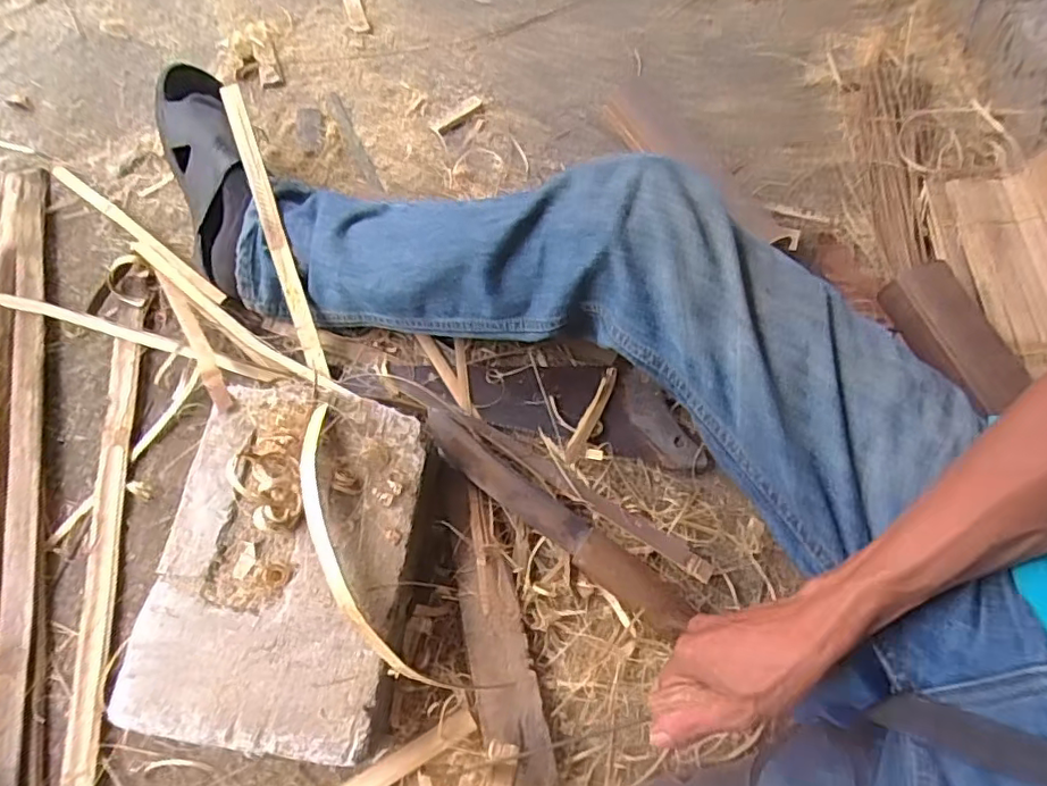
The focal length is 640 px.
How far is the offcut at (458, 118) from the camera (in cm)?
82.8
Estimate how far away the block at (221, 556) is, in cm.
54.6
